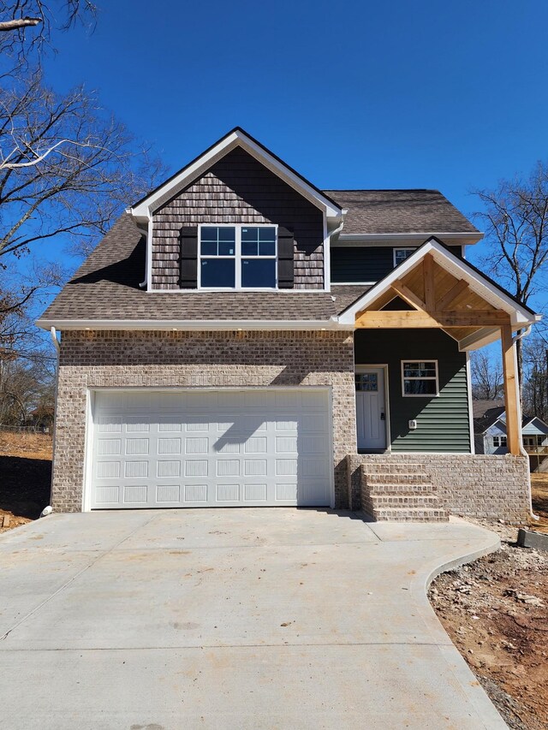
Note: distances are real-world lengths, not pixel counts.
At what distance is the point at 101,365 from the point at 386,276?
5667 millimetres

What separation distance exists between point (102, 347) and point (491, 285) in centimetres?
751

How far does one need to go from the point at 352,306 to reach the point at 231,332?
2.39 m

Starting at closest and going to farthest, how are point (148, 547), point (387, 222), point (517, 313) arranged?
point (148, 547) < point (517, 313) < point (387, 222)

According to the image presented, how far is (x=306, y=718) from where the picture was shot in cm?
292

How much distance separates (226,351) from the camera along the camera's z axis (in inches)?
384

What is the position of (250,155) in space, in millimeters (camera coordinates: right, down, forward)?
(-527, -4698, 11188)

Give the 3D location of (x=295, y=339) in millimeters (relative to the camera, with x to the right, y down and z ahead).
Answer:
(430, -506, 9836)

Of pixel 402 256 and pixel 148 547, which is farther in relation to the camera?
pixel 402 256

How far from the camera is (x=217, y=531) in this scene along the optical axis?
7.71 metres

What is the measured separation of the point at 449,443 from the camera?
40.0 feet

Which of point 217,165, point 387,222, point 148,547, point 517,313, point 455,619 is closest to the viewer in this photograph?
point 455,619

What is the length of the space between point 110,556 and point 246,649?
3203 millimetres

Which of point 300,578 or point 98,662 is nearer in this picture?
point 98,662

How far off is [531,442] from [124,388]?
1533 inches

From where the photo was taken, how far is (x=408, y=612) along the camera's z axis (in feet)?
14.5

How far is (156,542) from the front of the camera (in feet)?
23.1

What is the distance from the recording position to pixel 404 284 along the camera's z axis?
33.9 ft

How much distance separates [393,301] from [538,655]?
922cm

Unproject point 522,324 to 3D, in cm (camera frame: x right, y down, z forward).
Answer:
(476, -77, 955)

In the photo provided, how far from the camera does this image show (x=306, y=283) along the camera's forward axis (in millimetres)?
10906

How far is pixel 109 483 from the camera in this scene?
375 inches

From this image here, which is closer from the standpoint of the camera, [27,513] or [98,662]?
[98,662]
